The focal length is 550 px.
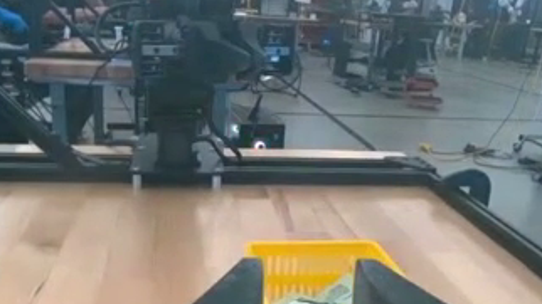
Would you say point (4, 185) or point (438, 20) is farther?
point (438, 20)

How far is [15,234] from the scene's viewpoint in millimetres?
560

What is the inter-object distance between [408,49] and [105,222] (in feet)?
14.389

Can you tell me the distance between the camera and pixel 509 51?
4.633m

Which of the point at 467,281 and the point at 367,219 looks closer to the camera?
the point at 467,281

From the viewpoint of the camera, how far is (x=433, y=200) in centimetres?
75.3

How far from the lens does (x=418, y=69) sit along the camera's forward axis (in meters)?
4.691

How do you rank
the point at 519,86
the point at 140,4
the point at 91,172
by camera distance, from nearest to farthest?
the point at 140,4 < the point at 91,172 < the point at 519,86

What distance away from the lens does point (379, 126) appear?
3.936 meters

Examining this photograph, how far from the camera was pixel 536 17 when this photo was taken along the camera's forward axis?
4.563 m

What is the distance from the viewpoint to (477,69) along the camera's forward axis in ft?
15.304

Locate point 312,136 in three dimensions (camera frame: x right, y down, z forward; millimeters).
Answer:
(250, -86, 3372)

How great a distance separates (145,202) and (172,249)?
143mm

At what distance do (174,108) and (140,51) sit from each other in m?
0.178

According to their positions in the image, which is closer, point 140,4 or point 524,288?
point 524,288

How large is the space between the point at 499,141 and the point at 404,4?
1.390 metres

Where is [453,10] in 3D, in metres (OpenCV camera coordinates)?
(1.488, -1.141, 4.620)

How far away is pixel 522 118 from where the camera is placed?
434.0cm

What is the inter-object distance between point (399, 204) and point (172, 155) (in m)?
0.315

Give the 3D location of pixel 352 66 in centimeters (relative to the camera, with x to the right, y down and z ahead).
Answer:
(68.1, -70.7, 468.9)

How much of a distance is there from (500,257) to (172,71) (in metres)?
0.400

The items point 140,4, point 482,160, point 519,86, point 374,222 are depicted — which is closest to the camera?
point 140,4

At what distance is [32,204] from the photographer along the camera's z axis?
64.9cm
